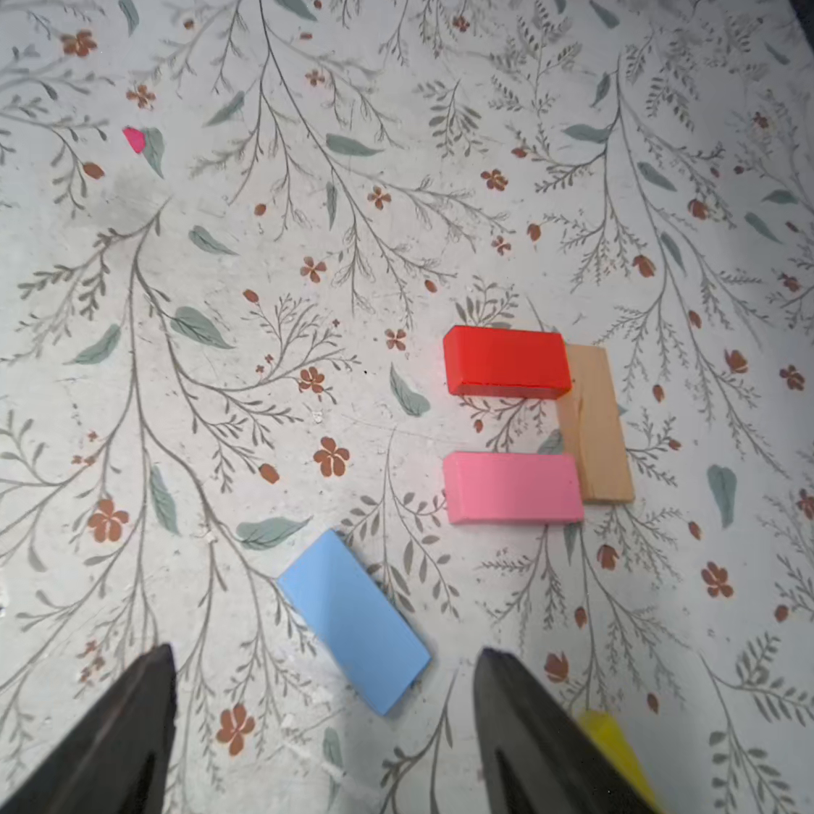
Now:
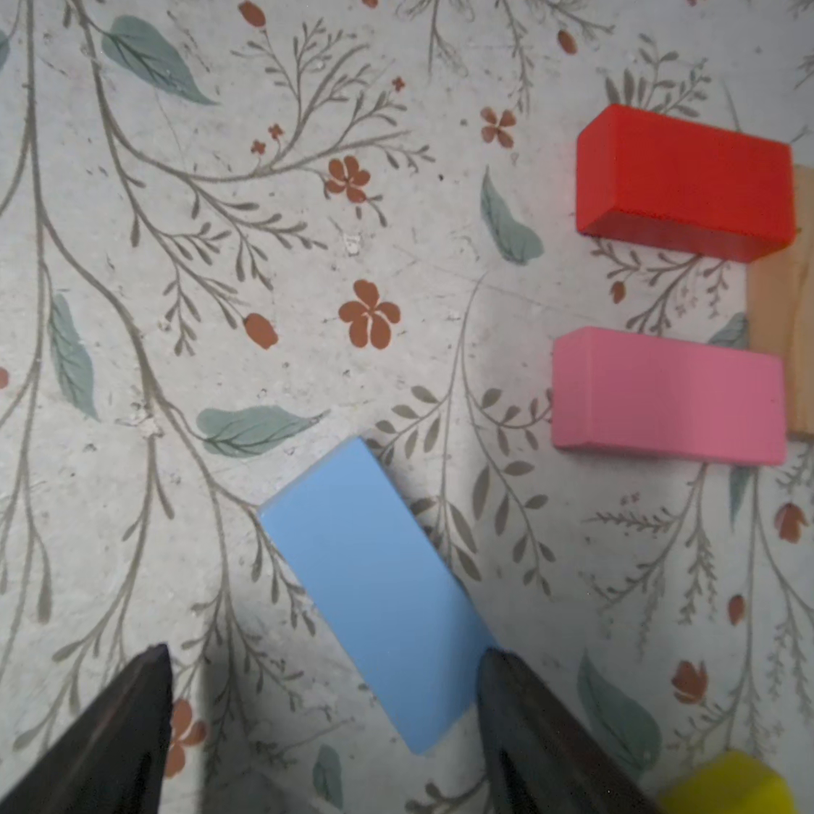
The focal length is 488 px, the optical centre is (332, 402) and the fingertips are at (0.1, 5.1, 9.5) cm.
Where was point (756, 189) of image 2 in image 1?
[544, 361]
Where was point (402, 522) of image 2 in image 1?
[362, 580]
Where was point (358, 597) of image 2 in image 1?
[342, 629]
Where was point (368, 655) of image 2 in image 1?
[351, 666]
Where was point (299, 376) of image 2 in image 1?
[293, 497]
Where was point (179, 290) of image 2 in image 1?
[221, 455]
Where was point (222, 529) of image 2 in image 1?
[255, 594]
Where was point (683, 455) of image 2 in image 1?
[524, 521]
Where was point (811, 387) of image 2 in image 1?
[594, 471]
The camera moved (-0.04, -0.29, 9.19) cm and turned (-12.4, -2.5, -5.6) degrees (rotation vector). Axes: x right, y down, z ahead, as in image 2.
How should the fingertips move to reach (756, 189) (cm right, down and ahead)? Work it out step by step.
Same point in image 1: (544, 361)
Lens distortion: small
Corrected for the turn = (544, 361) rotated by (12.4, 2.5, 5.6) degrees = (587, 273)
Shift in x = 587 - 756 = -169 px
Pixels from centre = 587 - 332 = 255 px
Depth = (focal length * move right - pixels from centre * move ahead) / shift = (488 * (-0.04) - 255 * 9.19) / (-169) = (-19.52 - 2343.45) / (-169) = -2362.97 / (-169) = 14.0 cm
Right of the camera ≈ 12.2 cm
Down from the camera ≈ -5.7 cm
From the fingertips = (right, down, depth) - fingertips = (12.2, -5.7, 14.0) - (0.1, 5.1, 9.5) = (12.1, -10.8, 4.5) cm
Between the fingers? no
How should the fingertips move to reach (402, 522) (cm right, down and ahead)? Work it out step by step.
Same point in image 1: (362, 580)
Lens distortion: small, but non-square pixels can throw off triangulation
Depth by eye ≈ 10.5 cm
Right of the camera ≈ 1.5 cm
Down from the camera ≈ 2.4 cm
From the fingertips = (right, down, depth) - fingertips = (1.5, 2.4, 10.5) - (0.1, 5.1, 9.5) = (1.4, -2.7, 1.0) cm
Between the fingers? no
